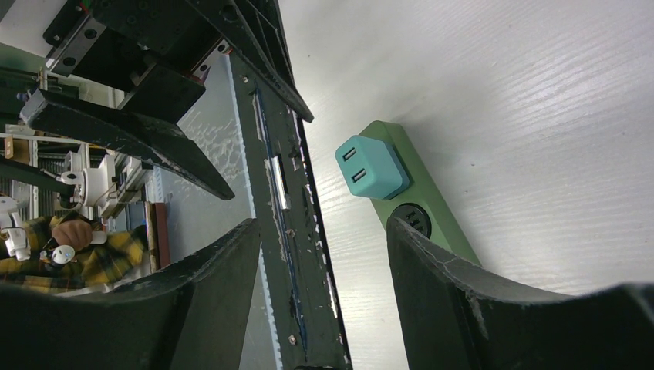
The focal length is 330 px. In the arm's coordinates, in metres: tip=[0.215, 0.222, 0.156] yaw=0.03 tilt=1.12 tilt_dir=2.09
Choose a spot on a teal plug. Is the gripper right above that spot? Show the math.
Teal plug: at (373, 171)
Spot straight below the gripper: (460, 212)
Gap right in the image ≈ -0.026 m
Gap up in the image ≈ 0.029 m
Image right, in the arm's axes = (cos(yaw), sin(yaw)) = (cos(0.03), sin(0.03)) = (1.000, 0.030)
Image up, in the arm's axes = (-sin(yaw), cos(yaw)) = (-0.030, 1.000)
Move = gap right × image right + gap up × image up = -0.026 × (1.000, 0.030) + 0.029 × (-0.030, 1.000) = (-0.027, 0.028) m
Goal = tip + move = (0.215, 0.222) + (-0.027, 0.028) = (0.188, 0.250) m
Length of the move = √((-0.027)² + 0.028²) = 0.039 m
Lined up (within 0.02 m)? 0.039 ≥ 0.02, so no
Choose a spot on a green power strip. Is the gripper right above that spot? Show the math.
Green power strip: at (421, 194)
Spot straight below the gripper: (460, 212)
Gap right in the image ≈ -0.017 m
Gap up in the image ≈ 0.015 m
Image right, in the arm's axes = (cos(yaw), sin(yaw)) = (cos(0.03), sin(0.03)) = (1.000, 0.030)
Image up, in the arm's axes = (-sin(yaw), cos(yaw)) = (-0.030, 1.000)
Move = gap right × image right + gap up × image up = -0.017 × (1.000, 0.030) + 0.015 × (-0.030, 1.000) = (-0.017, 0.014) m
Goal = tip + move = (0.215, 0.222) + (-0.017, 0.014) = (0.198, 0.236) m
Length of the move = √((-0.017)² + 0.014²) = 0.022 m
Lined up (within 0.02 m)? 0.022 ≥ 0.02, so no
